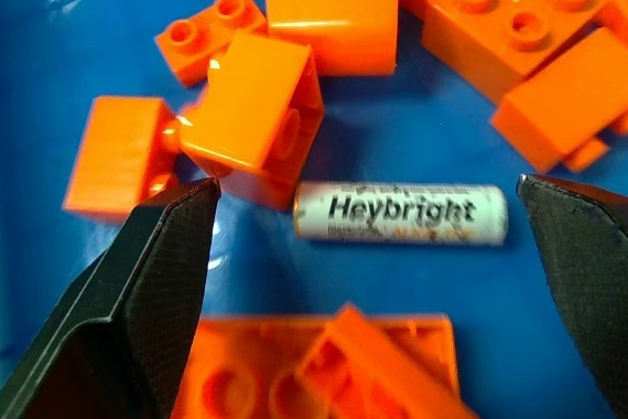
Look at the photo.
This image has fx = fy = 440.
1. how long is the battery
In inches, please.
2.0 inches.
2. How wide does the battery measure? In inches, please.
0.5 inches.
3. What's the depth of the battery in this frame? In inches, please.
4.0 inches.
